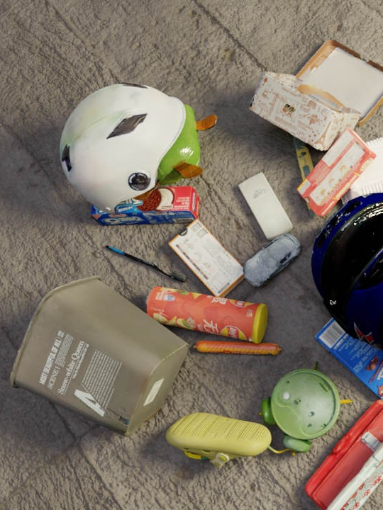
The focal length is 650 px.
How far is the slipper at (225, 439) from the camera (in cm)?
109.4
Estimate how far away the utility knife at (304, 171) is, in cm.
126.6
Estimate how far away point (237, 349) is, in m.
1.165
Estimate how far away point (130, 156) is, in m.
1.121
